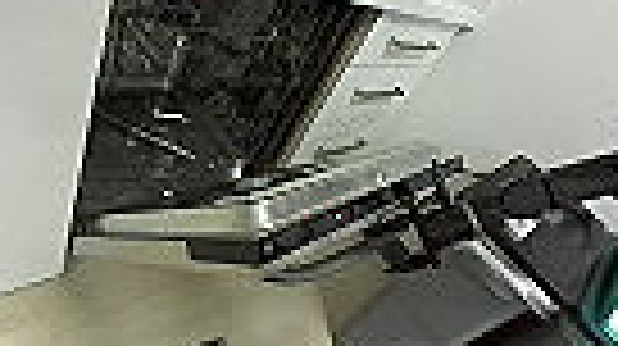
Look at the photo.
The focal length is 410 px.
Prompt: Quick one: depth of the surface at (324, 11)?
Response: 98.2 cm.

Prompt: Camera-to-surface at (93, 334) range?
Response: 97.7 cm.

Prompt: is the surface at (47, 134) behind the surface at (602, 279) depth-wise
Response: No.

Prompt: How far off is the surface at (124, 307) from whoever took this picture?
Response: 107.0 cm.

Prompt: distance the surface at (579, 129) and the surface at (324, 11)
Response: 83.5 cm.

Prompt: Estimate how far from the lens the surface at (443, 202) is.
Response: 69.9 cm.

